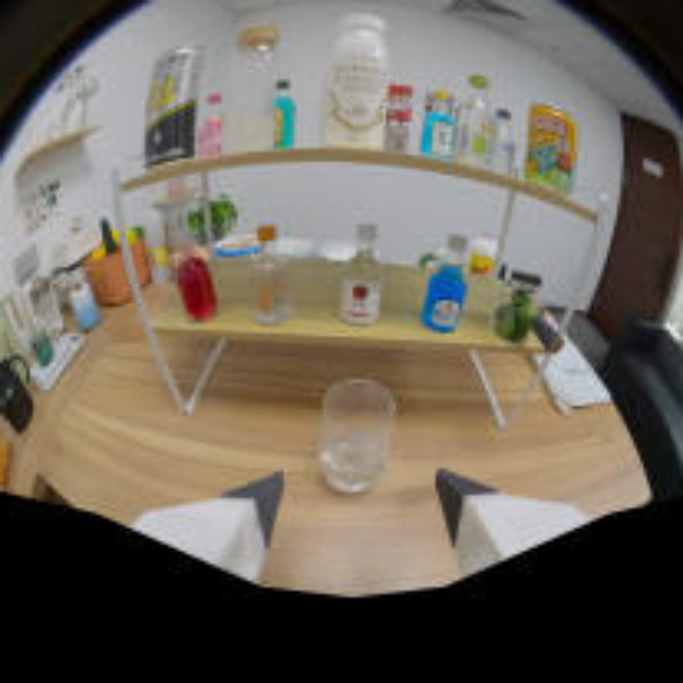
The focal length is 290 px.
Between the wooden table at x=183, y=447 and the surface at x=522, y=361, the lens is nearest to the wooden table at x=183, y=447.
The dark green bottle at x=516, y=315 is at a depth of 262 millimetres.
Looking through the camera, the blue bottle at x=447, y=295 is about 263 millimetres away.
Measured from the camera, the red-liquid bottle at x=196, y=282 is 259 millimetres away.
